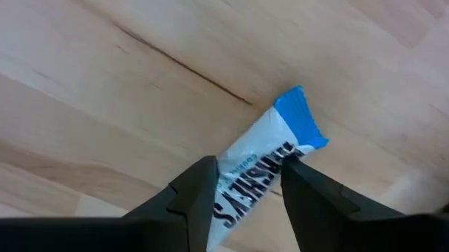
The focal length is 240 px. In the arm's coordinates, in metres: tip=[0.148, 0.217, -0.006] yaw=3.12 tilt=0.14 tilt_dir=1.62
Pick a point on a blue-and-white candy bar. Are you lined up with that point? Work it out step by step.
Blue-and-white candy bar: pixel (265, 162)
Where the gripper would land: (254, 168)
Offset right in the picture ~ 0.004 m
Offset up in the picture ~ 0.009 m
Picture right, in the arm's axes = (cos(yaw), sin(yaw)) = (cos(3.12), sin(3.12)) = (-1.000, 0.022)
Picture up, in the arm's axes = (-sin(yaw), cos(yaw)) = (-0.022, -1.000)
Move = offset right * picture right + offset up * picture up = 0.004 * (-1.000, 0.022) + 0.009 * (-0.022, -1.000) = (-0.004, -0.009) m
Goal = tip + move = (0.148, 0.217) + (-0.004, -0.009) = (0.144, 0.208) m
Length of the move = sqrt((-0.004)**2 + (-0.009)**2) = 0.010 m
Lined up (within 0.02 m)? 0.010 < 0.02, so yes
